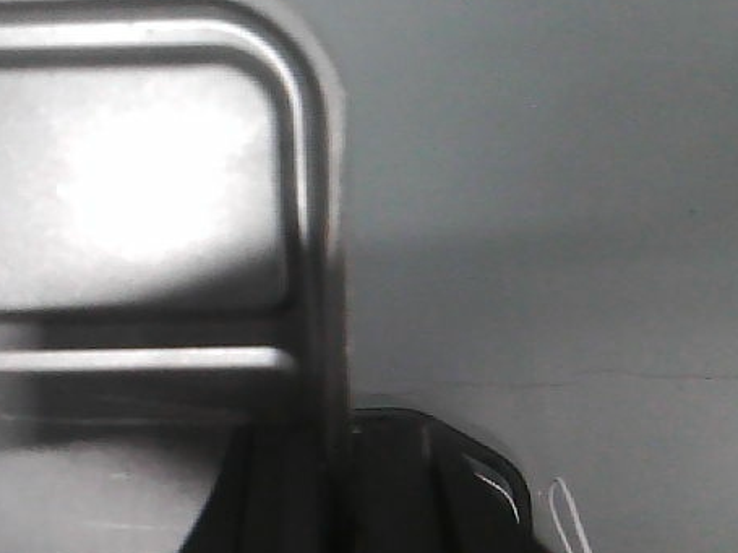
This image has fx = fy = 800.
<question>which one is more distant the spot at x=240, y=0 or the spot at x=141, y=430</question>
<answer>the spot at x=141, y=430</answer>
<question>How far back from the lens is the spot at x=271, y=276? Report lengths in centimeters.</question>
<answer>12 cm</answer>
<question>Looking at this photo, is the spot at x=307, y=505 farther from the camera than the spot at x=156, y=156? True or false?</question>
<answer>false</answer>
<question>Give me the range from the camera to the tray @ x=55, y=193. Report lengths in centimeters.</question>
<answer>11 cm</answer>
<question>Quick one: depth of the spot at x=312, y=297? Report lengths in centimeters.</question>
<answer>11 cm</answer>
